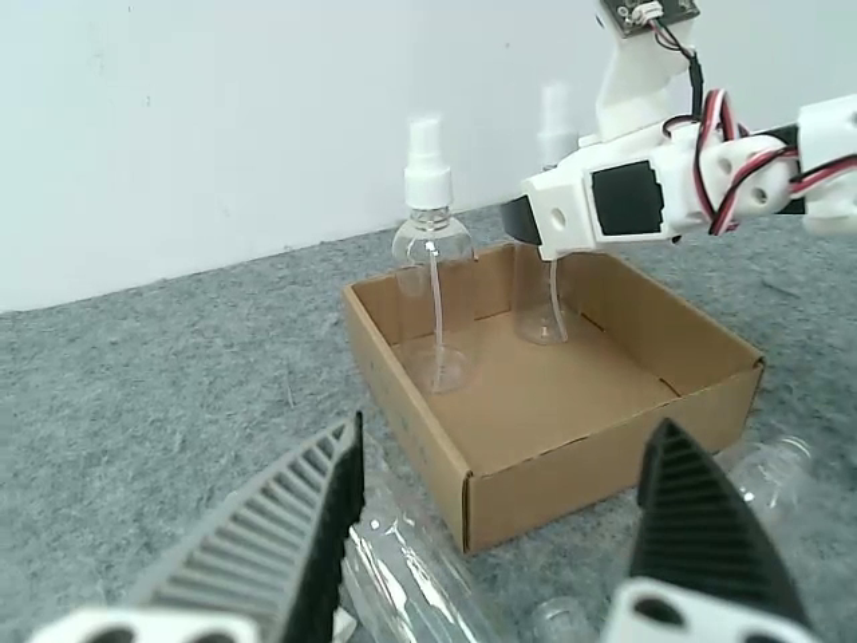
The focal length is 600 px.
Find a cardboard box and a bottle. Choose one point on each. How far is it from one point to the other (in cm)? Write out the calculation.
Cardboard box: pixel (498, 441), depth ≈ 31.4 cm
Bottle: pixel (433, 244), depth ≈ 30.1 cm
Offset across the image ≈ 10.6 cm
Depth offset = 31.4 - 30.1 = 1.3 cm
Total distance = sqrt(offset across the image^2 + depth offset^2) = sqrt(10.6^2 + 1.3^2) = 10.7 cm
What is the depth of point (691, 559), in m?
0.08
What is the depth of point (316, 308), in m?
0.42
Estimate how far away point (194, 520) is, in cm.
27.9
